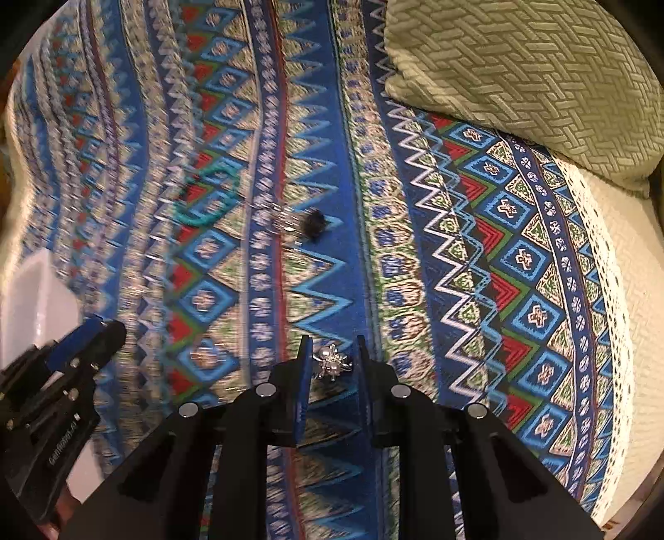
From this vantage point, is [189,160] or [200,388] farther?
[189,160]

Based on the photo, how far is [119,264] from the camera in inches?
7.12

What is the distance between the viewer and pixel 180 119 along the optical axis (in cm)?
19.5

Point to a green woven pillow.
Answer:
(531, 71)

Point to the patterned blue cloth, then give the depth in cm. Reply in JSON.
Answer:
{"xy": [324, 175], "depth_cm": 16.9}

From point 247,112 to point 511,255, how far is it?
0.829 feet

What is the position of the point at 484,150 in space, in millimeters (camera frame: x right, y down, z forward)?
(123, -101, 158)

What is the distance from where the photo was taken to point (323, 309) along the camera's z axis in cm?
14.2

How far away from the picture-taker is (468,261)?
0.449ft

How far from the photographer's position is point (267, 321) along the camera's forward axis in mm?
145

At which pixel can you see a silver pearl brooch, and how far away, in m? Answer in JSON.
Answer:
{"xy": [332, 362], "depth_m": 0.128}

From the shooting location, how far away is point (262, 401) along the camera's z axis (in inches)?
2.65

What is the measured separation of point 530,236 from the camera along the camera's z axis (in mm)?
134

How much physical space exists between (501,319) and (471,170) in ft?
0.347

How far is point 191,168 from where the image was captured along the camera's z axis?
19.5cm

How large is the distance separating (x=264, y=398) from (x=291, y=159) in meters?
0.167

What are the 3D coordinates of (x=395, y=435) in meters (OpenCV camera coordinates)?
(0.019, 0.046, 0.061)

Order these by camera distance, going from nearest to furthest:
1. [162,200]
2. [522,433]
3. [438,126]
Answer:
1. [522,433]
2. [438,126]
3. [162,200]

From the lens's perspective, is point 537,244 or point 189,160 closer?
point 537,244

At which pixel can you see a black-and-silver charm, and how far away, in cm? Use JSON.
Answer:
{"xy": [309, 222], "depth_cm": 14.6}

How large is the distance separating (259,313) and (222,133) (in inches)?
7.01
